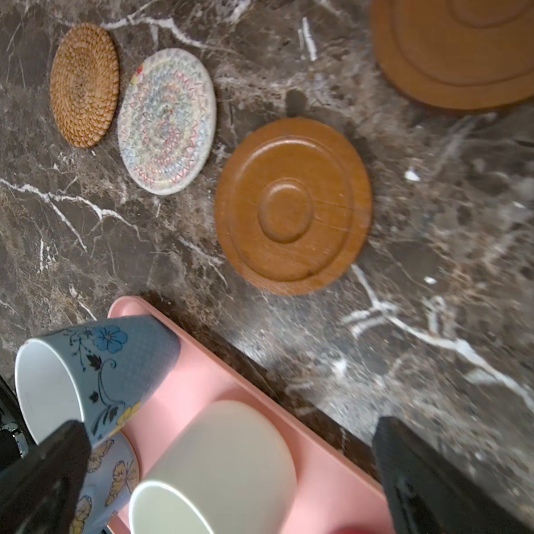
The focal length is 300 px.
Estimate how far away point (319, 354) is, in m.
0.211
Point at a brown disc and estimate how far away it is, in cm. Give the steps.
Position in the image: (292, 206)
Edges: (219, 179), (367, 233)
Size in pixels = sqrt((367 - 219)^2 + (233 - 179)^2) = 158 px
Physical size ≈ 10.7 cm
Depth = focal length * physical size / size in pixels = 300 * 10.7 / 158 = 20.3 cm
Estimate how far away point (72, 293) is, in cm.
35.5
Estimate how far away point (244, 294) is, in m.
0.236
